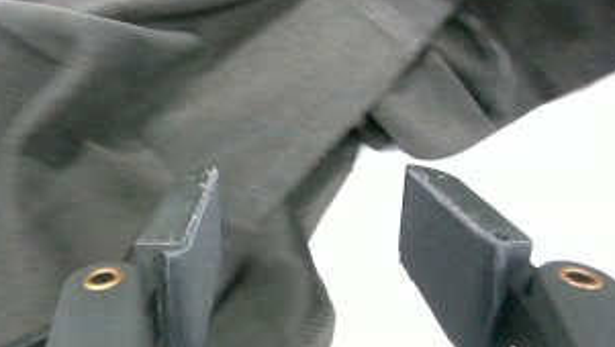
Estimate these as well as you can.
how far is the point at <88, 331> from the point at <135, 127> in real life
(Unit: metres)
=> 0.159
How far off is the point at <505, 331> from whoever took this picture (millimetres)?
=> 73
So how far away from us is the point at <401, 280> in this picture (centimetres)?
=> 21.0
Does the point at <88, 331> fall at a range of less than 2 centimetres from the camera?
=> No
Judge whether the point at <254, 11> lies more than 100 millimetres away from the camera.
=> Yes
